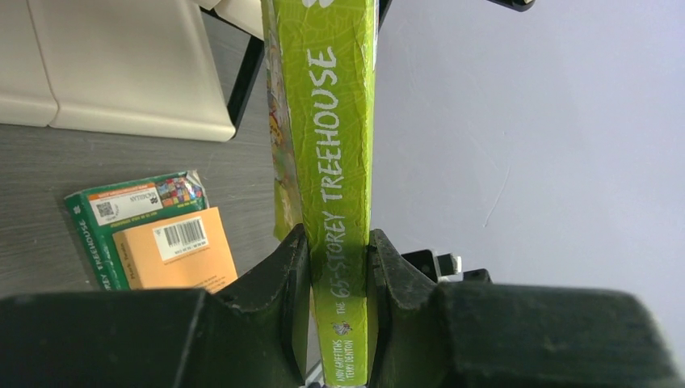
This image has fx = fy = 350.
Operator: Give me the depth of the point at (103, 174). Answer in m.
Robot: Around 0.339 m.
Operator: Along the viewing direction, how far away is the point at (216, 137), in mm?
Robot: Around 481 mm.
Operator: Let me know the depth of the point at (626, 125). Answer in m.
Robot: Around 0.530 m.
